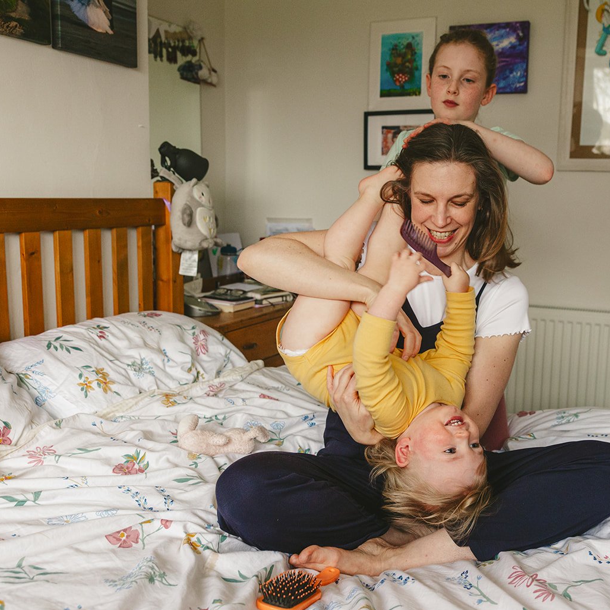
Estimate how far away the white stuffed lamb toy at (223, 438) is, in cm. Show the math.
Edge pixels: (178, 425), (268, 440)
True span ~ 19.7 cm
Span in pixels = sqrt((268 - 178)**2 + (440 - 425)**2) = 91 px
Focal length ~ 700 px
Depth = focal length * true span / span in pixels = 700 * 19.7 / 91 = 151.5 cm
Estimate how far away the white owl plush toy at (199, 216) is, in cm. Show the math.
Edge pixels: (195, 179), (195, 250)
True span ~ 24.7 cm
Span in pixels = 250 - 179 = 71 px
Depth = focal length * true span / span in pixels = 700 * 24.7 / 71 = 243.5 cm
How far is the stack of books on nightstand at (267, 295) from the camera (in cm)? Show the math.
Edge pixels: (247, 292), (293, 298)
True span ~ 19.2 cm
Span in pixels = sqrt((293 - 247)**2 + (298 - 292)**2) = 46 px
Depth = focal length * true span / span in pixels = 700 * 19.2 / 46 = 292.2 cm
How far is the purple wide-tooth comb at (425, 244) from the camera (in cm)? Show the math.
Edge pixels: (401, 226), (451, 272)
True span ~ 13.6 cm
Span in pixels = sqrt((451 - 401)**2 + (272 - 226)**2) = 68 px
Depth = focal length * true span / span in pixels = 700 * 13.6 / 68 = 140.0 cm
